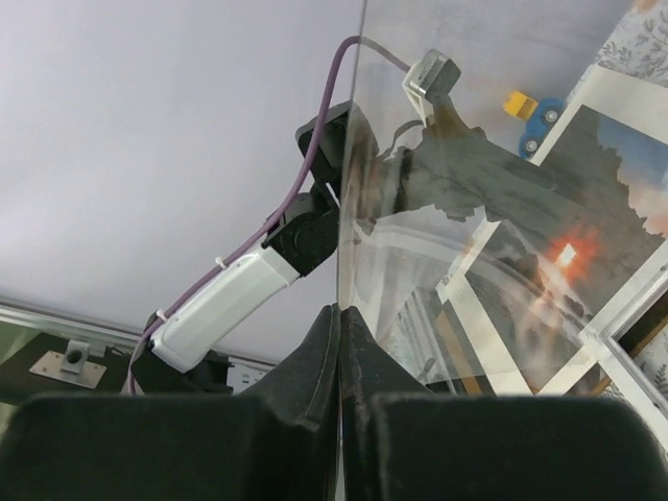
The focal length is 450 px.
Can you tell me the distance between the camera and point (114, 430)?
0.032 m

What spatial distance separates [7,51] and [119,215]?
0.272 metres

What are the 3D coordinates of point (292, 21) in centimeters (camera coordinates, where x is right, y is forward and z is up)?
(-5.6, 62.2, 31.5)

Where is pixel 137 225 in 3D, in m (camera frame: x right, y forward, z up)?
(-0.338, 0.781, 0.042)

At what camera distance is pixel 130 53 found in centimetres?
64.3

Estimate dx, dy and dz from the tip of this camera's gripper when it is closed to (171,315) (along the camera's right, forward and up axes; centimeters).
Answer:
(-17.8, 34.1, -5.1)

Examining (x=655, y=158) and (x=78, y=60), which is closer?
(x=655, y=158)

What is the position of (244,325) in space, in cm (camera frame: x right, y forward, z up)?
(-17.8, 90.8, -15.0)

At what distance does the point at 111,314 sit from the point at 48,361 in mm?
159

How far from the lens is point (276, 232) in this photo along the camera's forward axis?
45.8 centimetres

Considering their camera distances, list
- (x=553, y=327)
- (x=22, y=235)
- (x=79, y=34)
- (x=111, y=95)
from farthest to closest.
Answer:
(x=22, y=235) → (x=111, y=95) → (x=79, y=34) → (x=553, y=327)

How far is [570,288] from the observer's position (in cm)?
54.7

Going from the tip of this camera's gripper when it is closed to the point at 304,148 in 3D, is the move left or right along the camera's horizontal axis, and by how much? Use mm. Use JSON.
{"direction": "left", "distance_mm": 31}

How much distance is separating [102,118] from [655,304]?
2.485 feet

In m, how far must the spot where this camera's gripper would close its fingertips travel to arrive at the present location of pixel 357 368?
0.062

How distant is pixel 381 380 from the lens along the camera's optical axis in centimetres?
8.2

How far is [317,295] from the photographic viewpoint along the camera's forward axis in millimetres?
880

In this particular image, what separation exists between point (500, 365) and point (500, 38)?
492 mm

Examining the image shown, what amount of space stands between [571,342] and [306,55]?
515 millimetres

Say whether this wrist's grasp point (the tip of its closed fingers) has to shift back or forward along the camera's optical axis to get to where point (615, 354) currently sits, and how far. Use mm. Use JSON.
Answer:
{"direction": "forward", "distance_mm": 281}

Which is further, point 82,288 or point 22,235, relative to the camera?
point 82,288

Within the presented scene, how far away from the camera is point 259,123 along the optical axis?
696 mm

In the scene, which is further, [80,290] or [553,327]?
[80,290]

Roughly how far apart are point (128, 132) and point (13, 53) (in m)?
0.176

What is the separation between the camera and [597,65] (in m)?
0.609

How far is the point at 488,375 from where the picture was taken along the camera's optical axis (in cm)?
63.3

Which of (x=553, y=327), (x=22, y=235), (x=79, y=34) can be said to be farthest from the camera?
(x=22, y=235)
